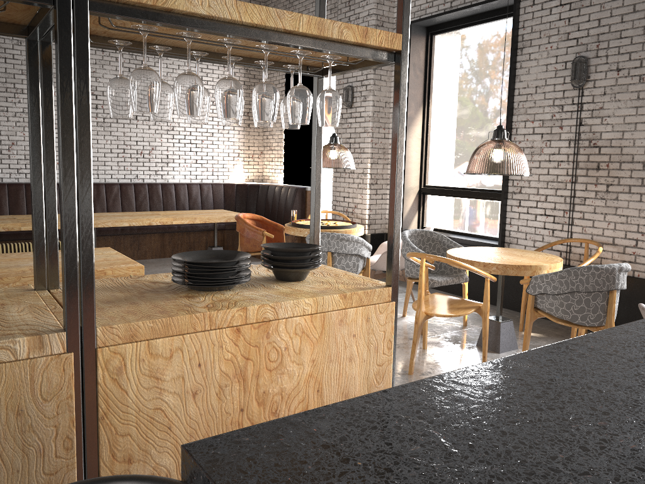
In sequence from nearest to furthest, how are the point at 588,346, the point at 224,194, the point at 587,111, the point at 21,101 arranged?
1. the point at 588,346
2. the point at 587,111
3. the point at 21,101
4. the point at 224,194

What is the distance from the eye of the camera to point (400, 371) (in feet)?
13.7

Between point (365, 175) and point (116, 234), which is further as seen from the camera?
point (116, 234)

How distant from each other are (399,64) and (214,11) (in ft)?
2.55

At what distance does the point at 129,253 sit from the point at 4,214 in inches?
68.3

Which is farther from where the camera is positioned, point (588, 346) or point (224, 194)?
point (224, 194)

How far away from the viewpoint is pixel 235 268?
208 cm

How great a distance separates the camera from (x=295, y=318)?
2008mm

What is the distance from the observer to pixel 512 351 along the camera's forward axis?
471cm

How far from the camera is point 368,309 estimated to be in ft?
7.23

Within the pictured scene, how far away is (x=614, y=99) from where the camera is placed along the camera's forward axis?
5087 mm

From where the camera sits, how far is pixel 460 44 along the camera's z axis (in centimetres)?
691

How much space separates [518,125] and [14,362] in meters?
5.49

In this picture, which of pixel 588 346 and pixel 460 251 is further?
pixel 460 251

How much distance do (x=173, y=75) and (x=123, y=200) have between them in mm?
2353

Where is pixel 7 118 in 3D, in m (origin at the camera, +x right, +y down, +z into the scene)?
(-4.59, -1.63, 8.15)

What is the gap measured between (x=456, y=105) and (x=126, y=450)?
20.3 feet

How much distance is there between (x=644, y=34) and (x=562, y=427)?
4.97 metres

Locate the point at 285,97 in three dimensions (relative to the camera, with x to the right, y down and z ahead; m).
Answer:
(-0.16, -0.57, 2.42)

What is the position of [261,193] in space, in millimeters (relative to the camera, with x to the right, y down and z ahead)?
(-1044, -632, 9595)

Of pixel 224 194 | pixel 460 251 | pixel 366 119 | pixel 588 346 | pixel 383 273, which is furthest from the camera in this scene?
pixel 224 194

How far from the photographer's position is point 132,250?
8.41m

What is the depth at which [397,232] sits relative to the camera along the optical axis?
2250mm
